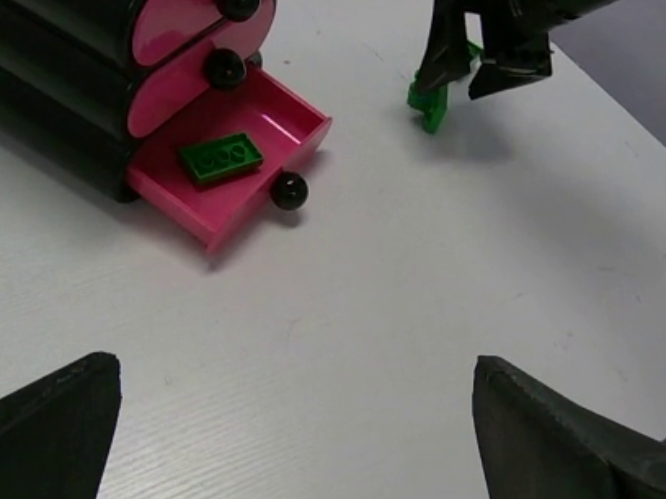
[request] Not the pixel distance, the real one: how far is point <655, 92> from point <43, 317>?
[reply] about 30.0 in
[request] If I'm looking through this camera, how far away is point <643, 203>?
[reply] about 27.0 in
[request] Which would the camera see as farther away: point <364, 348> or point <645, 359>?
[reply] point <645, 359>
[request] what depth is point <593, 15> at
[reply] about 34.3 in
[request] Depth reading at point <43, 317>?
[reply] about 16.2 in
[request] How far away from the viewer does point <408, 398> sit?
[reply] about 17.9 in
